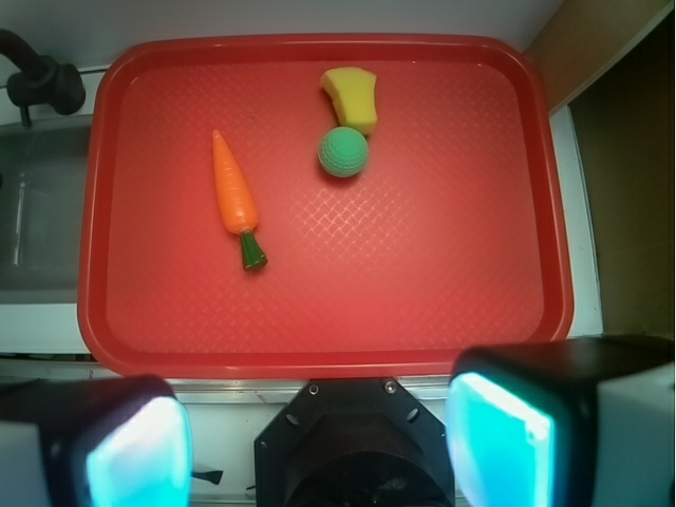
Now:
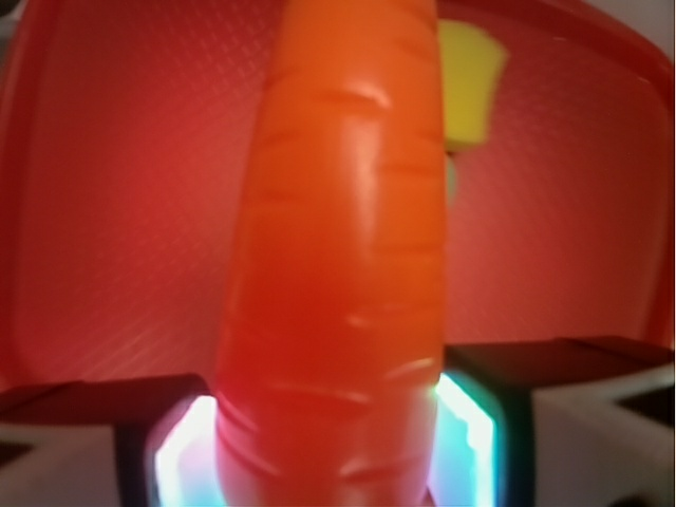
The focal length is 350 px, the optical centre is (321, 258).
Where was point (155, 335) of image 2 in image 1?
[208, 287]
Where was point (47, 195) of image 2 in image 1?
[126, 212]
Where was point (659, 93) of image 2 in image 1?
[491, 67]
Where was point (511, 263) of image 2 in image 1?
[426, 189]
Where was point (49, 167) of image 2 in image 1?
[125, 195]
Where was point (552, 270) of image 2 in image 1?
[454, 187]
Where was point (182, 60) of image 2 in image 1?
[200, 119]
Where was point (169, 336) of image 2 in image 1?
[218, 286]
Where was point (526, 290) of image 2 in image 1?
[442, 204]
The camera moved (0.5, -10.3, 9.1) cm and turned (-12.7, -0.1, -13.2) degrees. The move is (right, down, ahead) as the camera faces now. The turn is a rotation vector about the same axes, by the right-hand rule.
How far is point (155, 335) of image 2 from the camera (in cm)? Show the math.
In image 1: (208, 287)
Lens distortion: small
Corrected for the turn = (208, 287) rotated by (12.7, 0.1, 13.2) degrees = (212, 183)
Parallax in y = 183 - 335 = -152 px
Pixels from centre = 183 - 258 = -75 px
Depth = (focal length * move down - pixels from centre * move ahead) / parallax = (350 * (-10.3) - (-75) * 9.1) / (-152) = (-3605 - (-682.5)) / (-152) = -2922.5 / (-152) = 19.2 cm
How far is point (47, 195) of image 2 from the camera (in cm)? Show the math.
In image 1: (126, 212)
Lens distortion: too large to triangulate
Estimated depth: about 17.8 cm
